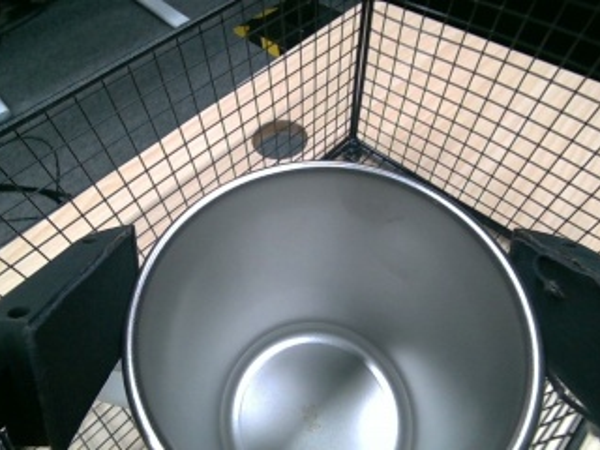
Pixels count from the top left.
Along the camera's viewing axis, the point at (40,132) is 1252 mm out.
The depth of the point at (36,143) exceeds that of the point at (518,104) by 828 mm.
Comparing the point at (68,83) with the point at (184,134), the nearer to the camera is the point at (184,134).
The point at (40,132) lies at a distance from the point at (68,83) of about 301 mm.
In this image, the depth of the point at (222,150) is roughly 358 mm.
The distance from the point at (222,150) to the point at (518,104) is 277 mm.
In camera coordinates, the point at (81,362) has a depth of 71 mm.
